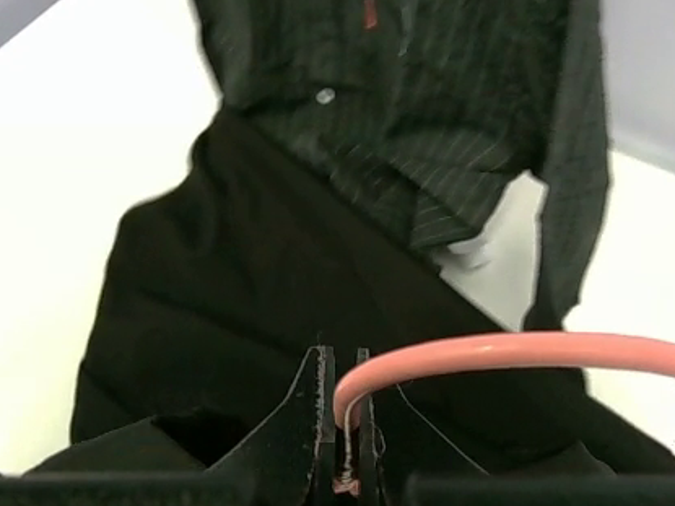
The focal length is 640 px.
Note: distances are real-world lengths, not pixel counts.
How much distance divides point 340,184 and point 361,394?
416 millimetres

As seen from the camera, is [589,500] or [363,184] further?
[363,184]

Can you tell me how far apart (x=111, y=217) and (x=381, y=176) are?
0.882 feet

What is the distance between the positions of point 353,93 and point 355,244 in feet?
0.38

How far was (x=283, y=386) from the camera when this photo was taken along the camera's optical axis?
0.45 m

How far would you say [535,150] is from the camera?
0.43m

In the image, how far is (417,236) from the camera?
46.9cm

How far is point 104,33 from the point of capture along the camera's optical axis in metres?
0.76

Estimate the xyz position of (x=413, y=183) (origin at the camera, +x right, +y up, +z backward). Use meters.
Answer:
(0.057, 0.052, -0.476)

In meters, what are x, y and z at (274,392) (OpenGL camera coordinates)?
(-0.045, -0.099, -0.450)

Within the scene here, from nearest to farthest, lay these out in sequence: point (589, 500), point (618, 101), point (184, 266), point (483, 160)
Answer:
point (589, 500) < point (483, 160) < point (184, 266) < point (618, 101)

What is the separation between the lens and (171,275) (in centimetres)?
52.1

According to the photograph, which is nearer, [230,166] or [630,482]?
[630,482]

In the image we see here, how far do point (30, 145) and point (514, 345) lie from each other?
683 millimetres

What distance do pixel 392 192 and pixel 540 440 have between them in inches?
8.21

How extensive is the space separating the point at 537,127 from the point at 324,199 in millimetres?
166

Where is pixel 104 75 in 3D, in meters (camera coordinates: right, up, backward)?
(-0.257, 0.195, -0.717)

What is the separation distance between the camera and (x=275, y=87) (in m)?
0.47

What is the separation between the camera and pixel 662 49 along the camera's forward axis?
550 millimetres

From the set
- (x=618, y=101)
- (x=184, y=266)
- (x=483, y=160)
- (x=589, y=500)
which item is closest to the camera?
(x=589, y=500)

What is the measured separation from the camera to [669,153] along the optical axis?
623mm

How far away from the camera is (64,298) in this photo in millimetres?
560

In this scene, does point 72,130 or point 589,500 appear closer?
point 589,500
